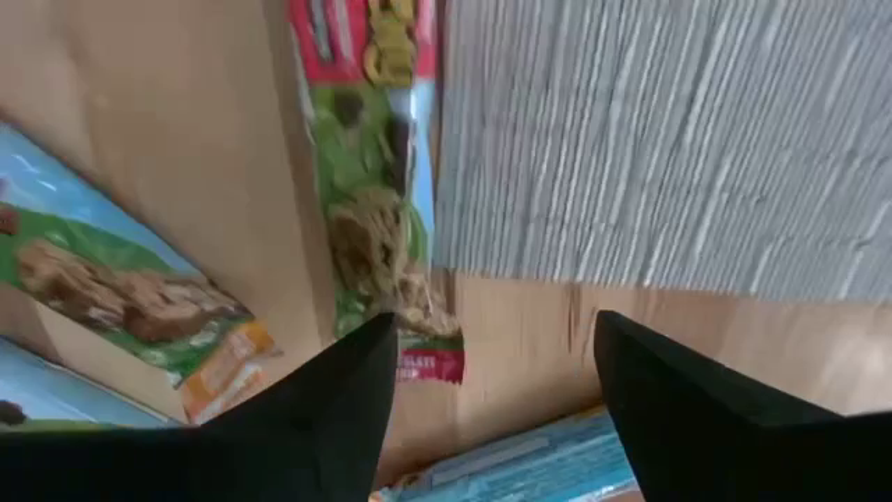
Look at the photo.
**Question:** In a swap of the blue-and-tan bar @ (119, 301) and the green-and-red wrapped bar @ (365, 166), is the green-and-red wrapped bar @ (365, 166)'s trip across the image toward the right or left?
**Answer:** left

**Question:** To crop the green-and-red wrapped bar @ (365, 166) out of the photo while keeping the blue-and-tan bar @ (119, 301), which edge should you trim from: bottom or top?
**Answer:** top

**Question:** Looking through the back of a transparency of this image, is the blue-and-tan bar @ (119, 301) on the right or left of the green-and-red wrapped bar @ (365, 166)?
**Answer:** right

